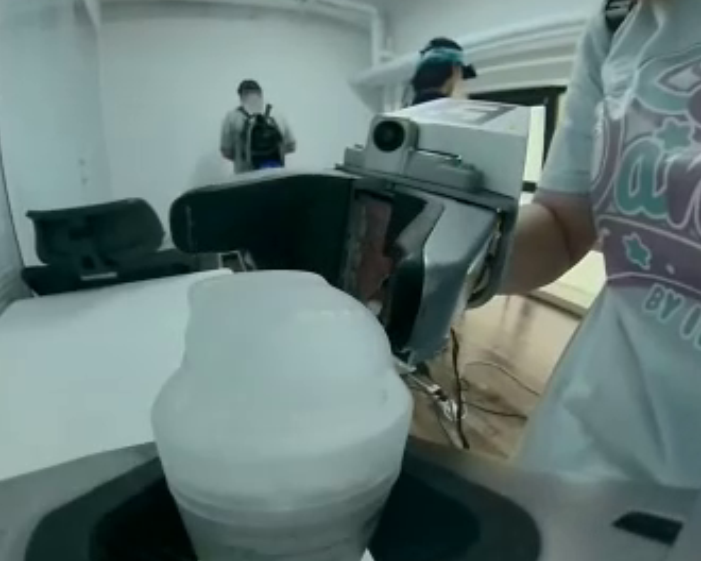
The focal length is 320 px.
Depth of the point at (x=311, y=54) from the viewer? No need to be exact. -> 10 feet
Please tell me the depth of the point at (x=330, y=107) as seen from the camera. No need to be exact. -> 11 feet
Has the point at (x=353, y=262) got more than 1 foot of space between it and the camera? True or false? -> false
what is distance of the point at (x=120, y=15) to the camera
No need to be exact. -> 6 feet
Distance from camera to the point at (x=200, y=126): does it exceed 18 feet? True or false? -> false
